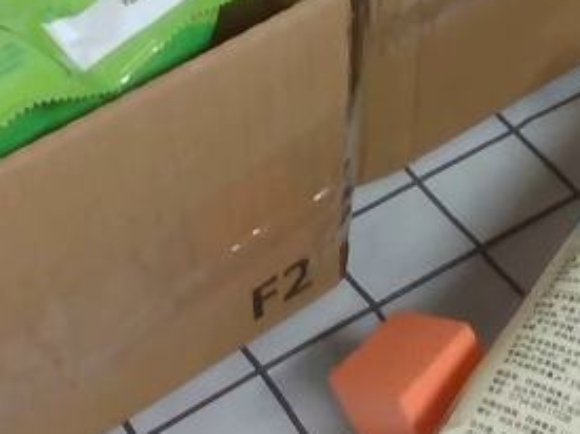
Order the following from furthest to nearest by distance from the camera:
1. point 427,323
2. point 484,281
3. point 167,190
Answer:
1. point 484,281
2. point 427,323
3. point 167,190

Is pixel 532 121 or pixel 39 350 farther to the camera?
pixel 532 121

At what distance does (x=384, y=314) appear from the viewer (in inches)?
18.57

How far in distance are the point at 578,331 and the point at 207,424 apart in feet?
0.440

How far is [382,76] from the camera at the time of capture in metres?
0.449

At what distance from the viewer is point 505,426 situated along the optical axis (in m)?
0.374

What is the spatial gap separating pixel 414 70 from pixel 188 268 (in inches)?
4.85

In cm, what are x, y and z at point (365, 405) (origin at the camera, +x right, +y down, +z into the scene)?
(2.4, 6.1, 41.2)

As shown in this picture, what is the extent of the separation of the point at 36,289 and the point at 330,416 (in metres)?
0.137

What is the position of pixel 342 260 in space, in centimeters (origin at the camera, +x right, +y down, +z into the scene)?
(1.9, 1.6, 46.4)

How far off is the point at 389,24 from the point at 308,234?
76 millimetres

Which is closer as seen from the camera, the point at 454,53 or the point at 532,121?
the point at 454,53

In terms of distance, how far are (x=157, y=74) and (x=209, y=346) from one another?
0.122 meters

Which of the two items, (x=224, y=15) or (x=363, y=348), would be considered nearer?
(x=224, y=15)

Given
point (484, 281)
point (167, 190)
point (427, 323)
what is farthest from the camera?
point (484, 281)

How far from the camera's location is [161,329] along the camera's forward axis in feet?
1.344

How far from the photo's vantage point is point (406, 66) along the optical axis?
45.3cm

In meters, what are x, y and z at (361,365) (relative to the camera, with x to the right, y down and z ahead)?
(0.024, 0.049, 0.420)

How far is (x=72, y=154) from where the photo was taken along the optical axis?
1.059 ft

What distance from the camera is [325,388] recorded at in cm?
45.3

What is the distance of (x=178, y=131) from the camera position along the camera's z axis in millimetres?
344

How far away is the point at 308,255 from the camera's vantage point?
0.442 meters

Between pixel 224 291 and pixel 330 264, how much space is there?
2.15 inches
